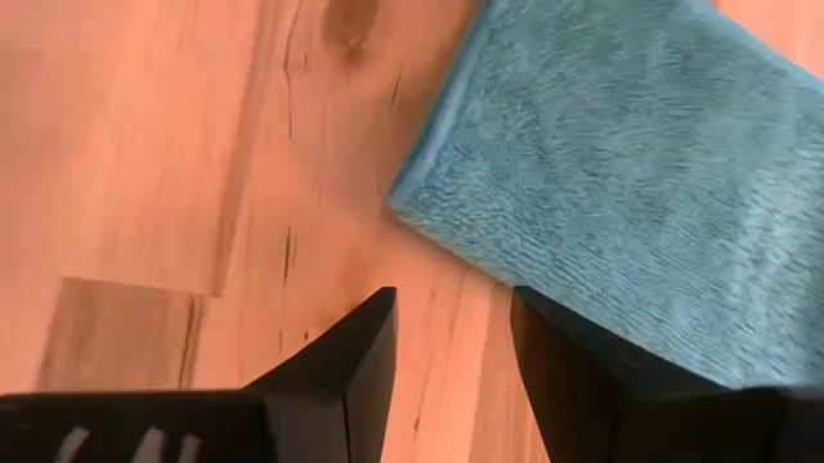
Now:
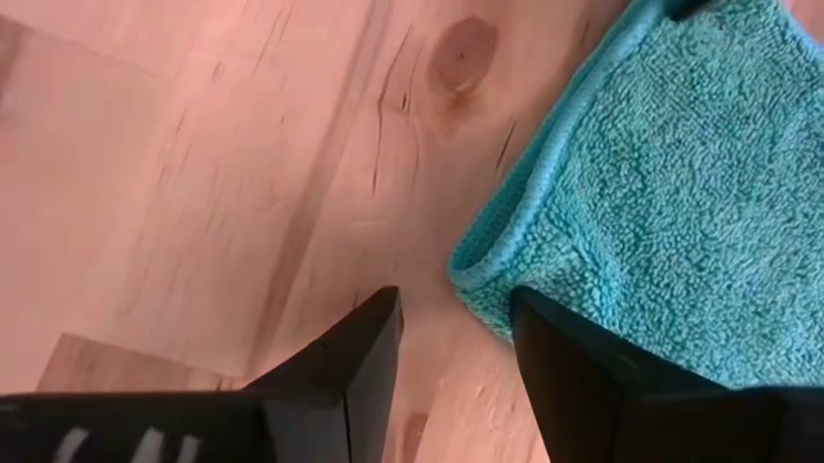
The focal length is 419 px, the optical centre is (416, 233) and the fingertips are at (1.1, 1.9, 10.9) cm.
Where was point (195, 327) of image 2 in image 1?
[165, 260]
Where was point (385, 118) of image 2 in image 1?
[292, 76]
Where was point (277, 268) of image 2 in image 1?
[223, 207]
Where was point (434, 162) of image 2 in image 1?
[338, 107]
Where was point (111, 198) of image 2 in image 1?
[79, 173]
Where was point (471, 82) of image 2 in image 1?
[360, 37]
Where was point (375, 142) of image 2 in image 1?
[286, 97]
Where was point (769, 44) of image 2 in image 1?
out of view
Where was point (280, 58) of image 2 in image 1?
[197, 38]
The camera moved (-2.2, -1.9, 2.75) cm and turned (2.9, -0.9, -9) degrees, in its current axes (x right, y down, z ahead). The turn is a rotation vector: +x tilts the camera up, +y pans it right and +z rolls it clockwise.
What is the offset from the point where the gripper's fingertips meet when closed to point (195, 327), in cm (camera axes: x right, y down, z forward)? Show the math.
Same point in image 1: (165, 260)
Lens distortion: small
Without the rotation = (165, 260) rotated by (-2.9, 0.9, 9) degrees = (171, 242)
Shift in y = 242 − 327 = -85 px
Pixels from centre = 242 − 233 = 9 px
Depth = (focal length × move down − pixels from centre × move ahead) / shift = (419 × (-1.9) − 9 × 2.75) / (-85) = (-796.1 − 24.75) / (-85) = -820.85 / (-85) = 9.7 cm
Right of the camera = (x − centre x) × depth / focal length = (195 − 416) × 9.7 / 419 = -5.1 cm
Down from the camera = (y − centre y) × depth / focal length = (327 − 233) × 9.7 / 419 = 2.2 cm
From the fingertips = (right, down, depth) − fingertips = (-5.1, 2.2, 9.7) − (1.1, 1.9, 10.9) = (-6.2, 0.3, -1.2) cm
Between the fingers? no
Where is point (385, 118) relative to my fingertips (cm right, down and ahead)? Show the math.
Same point in image 1: (292, 76)
Lens distortion: small
Without the rotation = (292, 76) rotated by (-2.9, 0.9, 9) degrees = (325, 84)
Shift in x = 325 − 385 = -60 px
Pixels from centre = 325 − 416 = -91 px
Depth = (focal length × move right − pixels from centre × move ahead) / shift = (419 × (-2.2) − (-91) × 2.75) / (-60) = (-921.8 − (-250.25)) / (-60) = -671.55 / (-60) = 11.2 cm
Right of the camera = (x − centre x) × depth / focal length = (385 − 416) × 11.2 / 419 = -0.8 cm
Down from the camera = (y − centre y) × depth / focal length = (118 − 233) × 11.2 / 419 = -3.1 cm
From the fingertips = (right, down, depth) − fingertips = (-0.8, -3.1, 11.2) − (1.1, 1.9, 10.9) = (-1.9, -5.0, 0.3) cm
Between the fingers? no
